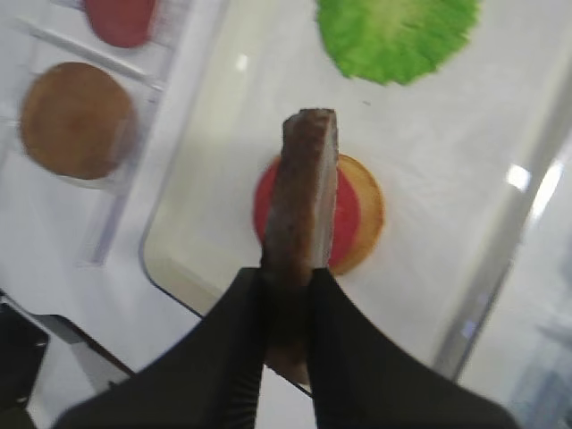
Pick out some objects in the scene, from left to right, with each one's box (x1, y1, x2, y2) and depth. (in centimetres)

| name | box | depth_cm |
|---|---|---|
| clear plastic container | [0, 0, 191, 265] | 43.2 |
| brown round patty | [21, 63, 136, 180] | 34.7 |
| red tomato slice | [84, 0, 156, 47] | 35.5 |
| white tray | [144, 0, 572, 363] | 29.7 |
| red tomato slice | [254, 161, 360, 266] | 30.1 |
| tan bread slice | [261, 109, 338, 383] | 10.7 |
| green lettuce leaf | [317, 0, 478, 84] | 31.6 |
| tan bread slice | [332, 155, 385, 275] | 30.1 |
| clear plastic container | [459, 131, 572, 429] | 27.9 |

